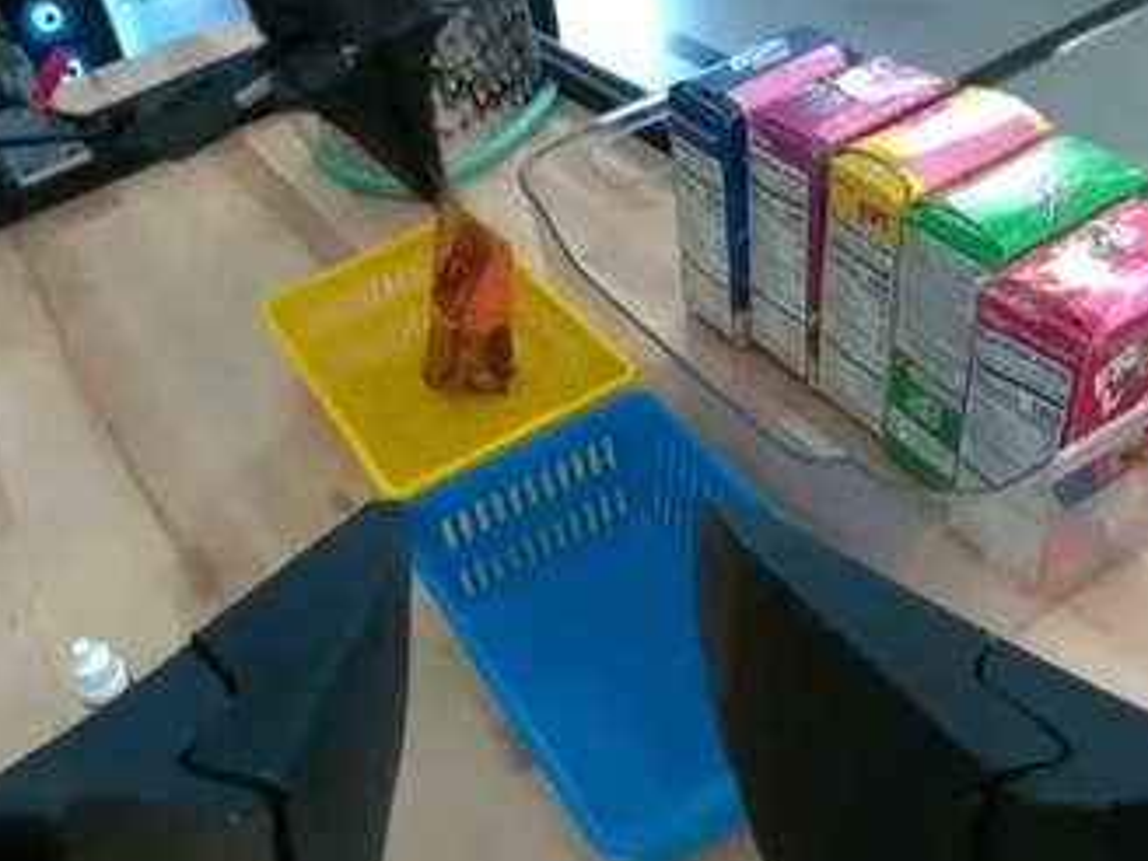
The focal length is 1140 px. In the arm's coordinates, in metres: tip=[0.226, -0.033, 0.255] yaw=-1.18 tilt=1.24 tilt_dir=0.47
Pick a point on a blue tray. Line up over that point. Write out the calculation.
Blue tray: pixel (558, 526)
Where the gripper would land: below the image
Offset right in the image ≈ -0.030 m
Offset up in the image ≈ 0.232 m
Image right, in the arm's axes = (cos(yaw), sin(yaw)) = (cos(-1.18), sin(-1.18)) = (0.381, -0.925)
Image up, in the arm's axes = (-sin(yaw), cos(yaw)) = (0.925, 0.381)
Move = offset right × image right + offset up × image up = -0.030 × (0.381, -0.925) + 0.232 × (0.925, 0.381) = (0.203, 0.116) m
Goal = tip + move = (0.226, -0.033) + (0.203, 0.116) = (0.429, 0.083) m
Length of the move = √(0.203² + 0.116²) = 0.234 m
Lined up already (within 0.02 m)? 0.234 ≥ 0.02, so no
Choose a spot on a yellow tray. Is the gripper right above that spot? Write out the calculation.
Yellow tray: pixel (348, 316)
Where the gripper would land: below the image
Offset right in the image ≈ -0.119 m
Offset up in the image ≈ 0.355 m
Image right, in the arm's axes = (cos(yaw), sin(yaw)) = (cos(-1.18), sin(-1.18)) = (0.381, -0.925)
Image up, in the arm's axes = (-sin(yaw), cos(yaw)) = (0.925, 0.381)
Move = offset right × image right + offset up × image up = -0.119 × (0.381, -0.925) + 0.355 × (0.925, 0.381) = (0.283, 0.245) m
Goal = tip + move = (0.226, -0.033) + (0.283, 0.245) = (0.509, 0.212) m
Length of the move = √(0.283² + 0.245²) = 0.374 m
Lined up (within 0.02 m)? 0.374 ≥ 0.02, so no
